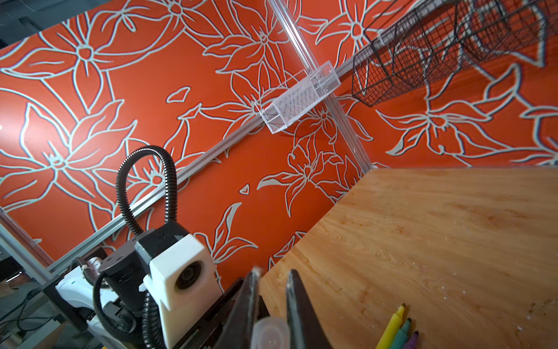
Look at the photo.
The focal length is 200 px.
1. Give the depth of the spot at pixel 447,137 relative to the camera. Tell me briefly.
Around 54.6cm.
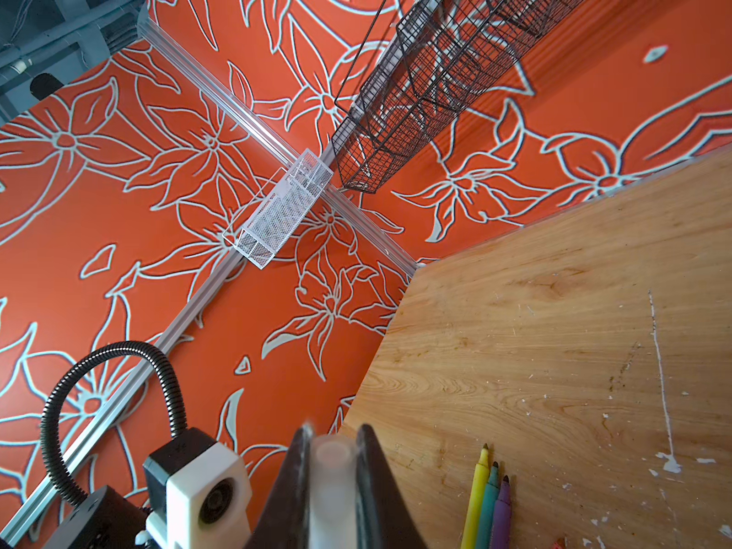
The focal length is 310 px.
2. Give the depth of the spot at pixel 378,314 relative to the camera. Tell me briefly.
Around 89.3cm.
